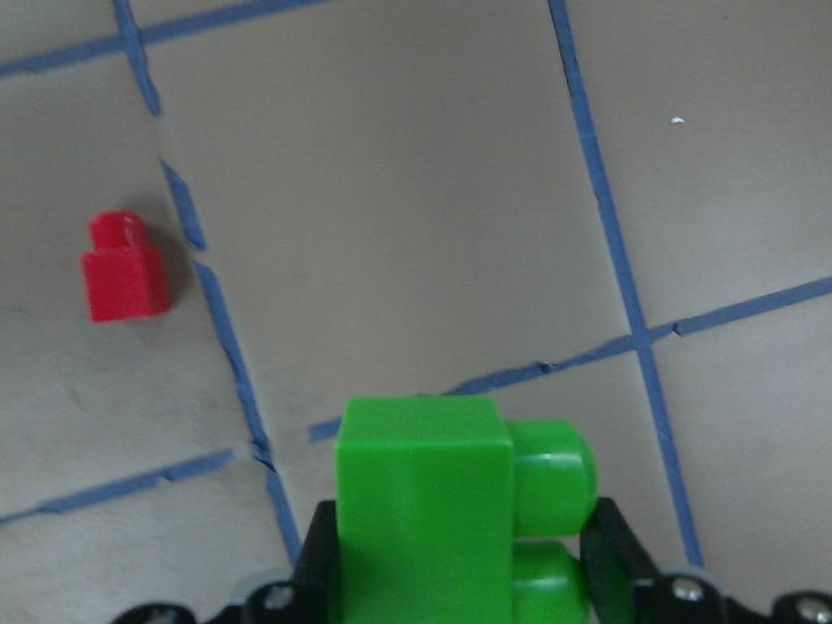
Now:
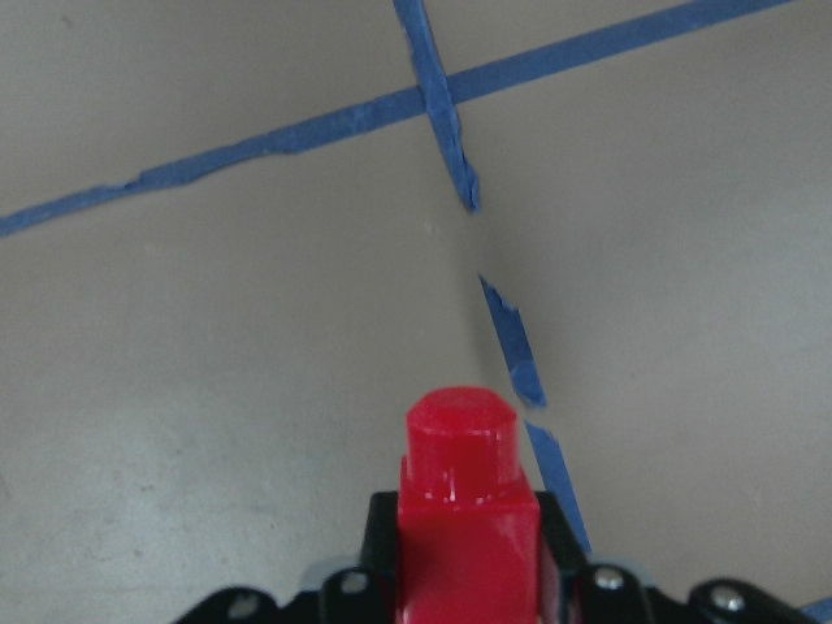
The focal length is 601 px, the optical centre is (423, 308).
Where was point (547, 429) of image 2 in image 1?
[210, 266]
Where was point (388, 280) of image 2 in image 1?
[102, 160]
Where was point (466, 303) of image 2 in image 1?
[153, 178]
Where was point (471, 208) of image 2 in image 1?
[156, 117]
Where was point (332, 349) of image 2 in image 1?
[65, 204]
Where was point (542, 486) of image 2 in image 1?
[207, 305]
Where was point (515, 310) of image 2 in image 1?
[186, 185]
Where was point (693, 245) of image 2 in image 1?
[305, 148]
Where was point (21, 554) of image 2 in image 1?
out of view
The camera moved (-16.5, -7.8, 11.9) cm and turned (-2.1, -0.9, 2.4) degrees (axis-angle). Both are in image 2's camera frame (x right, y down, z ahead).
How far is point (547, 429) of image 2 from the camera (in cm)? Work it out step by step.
Same point in image 1: (210, 266)
Lens distortion: small
Corrected for the turn = (210, 266) rotated by (2.1, 0.9, -2.4) degrees = (218, 253)
Shift in x = 218 - 547 = -329 px
Pixels from centre = 218 - 423 = -205 px
Depth = (focal length * move right - pixels from centre * move ahead) / shift = (601 * (-16.5) - (-205) * 11.9) / (-329) = (-9916.5 - (-2439.5)) / (-329) = -7477 / (-329) = 22.7 cm
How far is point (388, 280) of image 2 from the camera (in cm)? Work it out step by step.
Same point in image 1: (102, 160)
Lens distortion: small
Corrected for the turn = (102, 160) rotated by (2.1, 0.9, -2.4) degrees = (105, 151)
Shift in x = 105 - 388 = -283 px
Pixels from centre = 105 - 423 = -318 px
Depth = (focal length * move right - pixels from centre * move ahead) / shift = (601 * (-16.5) - (-318) * 11.9) / (-283) = (-9916.5 - (-3784.2)) / (-283) = -6132.3 / (-283) = 21.7 cm
